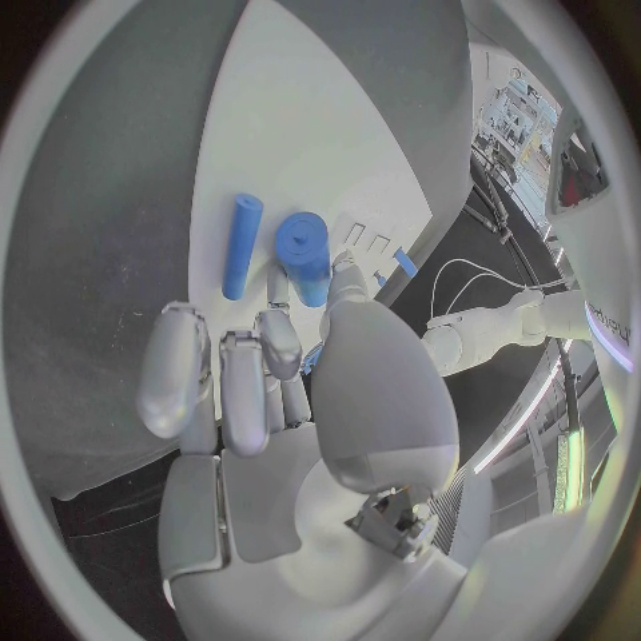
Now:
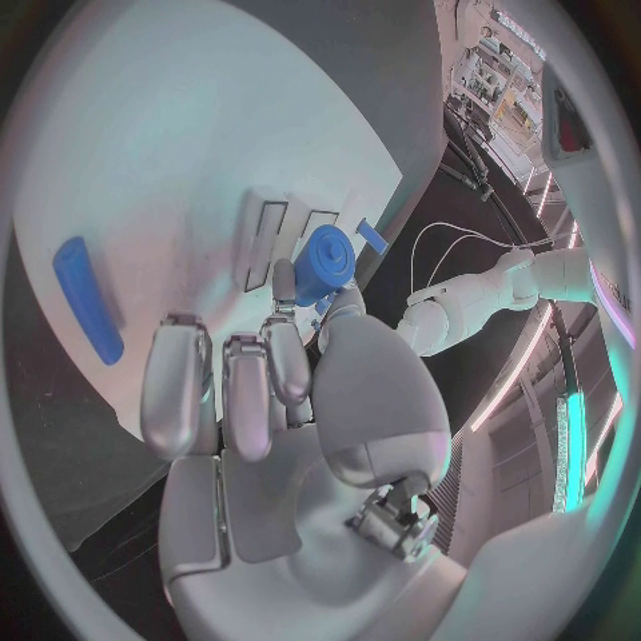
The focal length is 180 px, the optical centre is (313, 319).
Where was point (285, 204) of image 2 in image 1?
[363, 225]
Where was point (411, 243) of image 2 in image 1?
[435, 274]
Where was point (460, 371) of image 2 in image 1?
[468, 406]
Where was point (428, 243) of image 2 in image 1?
[449, 276]
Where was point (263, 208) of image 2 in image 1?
[353, 225]
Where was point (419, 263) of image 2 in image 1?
[440, 293]
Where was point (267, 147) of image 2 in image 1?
[360, 186]
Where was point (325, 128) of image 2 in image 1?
[390, 179]
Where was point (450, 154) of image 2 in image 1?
[474, 196]
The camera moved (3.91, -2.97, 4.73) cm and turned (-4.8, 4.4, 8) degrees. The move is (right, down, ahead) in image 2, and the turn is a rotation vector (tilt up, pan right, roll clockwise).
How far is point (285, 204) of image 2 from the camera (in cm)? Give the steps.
In image 1: (363, 225)
Lens distortion: too large to triangulate
Depth by eye ≈ 9.8 cm
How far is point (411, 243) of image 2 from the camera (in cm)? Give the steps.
In image 1: (435, 274)
Lens distortion: too large to triangulate
Depth by eye ≈ 63.5 cm
